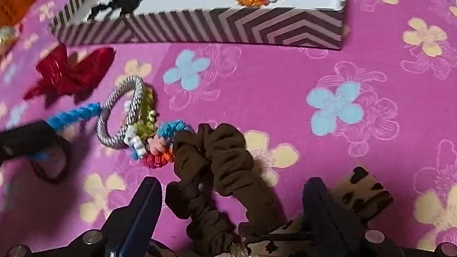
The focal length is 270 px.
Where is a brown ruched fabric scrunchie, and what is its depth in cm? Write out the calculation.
Pixel: (209, 159)
Endpoints: (172, 209), (253, 166)
Span in the image = sqrt((253 - 172)**2 + (209 - 166)**2) = 92 px
Actual span ~ 4.9 cm
Depth = focal length * actual span / span in the image = 270 * 4.9 / 92 = 14.4 cm
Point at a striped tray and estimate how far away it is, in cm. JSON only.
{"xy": [281, 25], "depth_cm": 17.6}
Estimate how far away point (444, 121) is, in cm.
13.1
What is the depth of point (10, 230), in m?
0.179
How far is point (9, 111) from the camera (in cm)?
27.8
